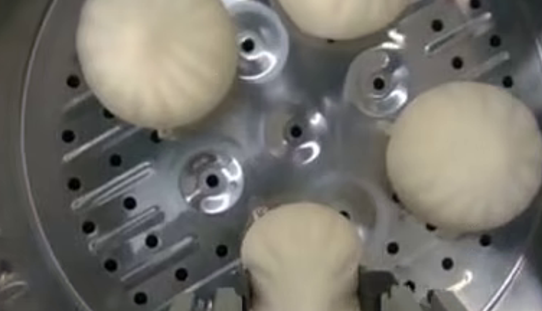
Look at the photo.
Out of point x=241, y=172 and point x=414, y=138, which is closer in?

point x=414, y=138

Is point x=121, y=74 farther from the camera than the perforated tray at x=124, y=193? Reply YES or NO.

NO

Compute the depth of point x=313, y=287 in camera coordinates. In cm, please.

about 21.2 cm

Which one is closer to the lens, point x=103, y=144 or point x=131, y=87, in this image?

point x=131, y=87

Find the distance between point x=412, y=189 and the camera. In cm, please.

about 21.9 cm

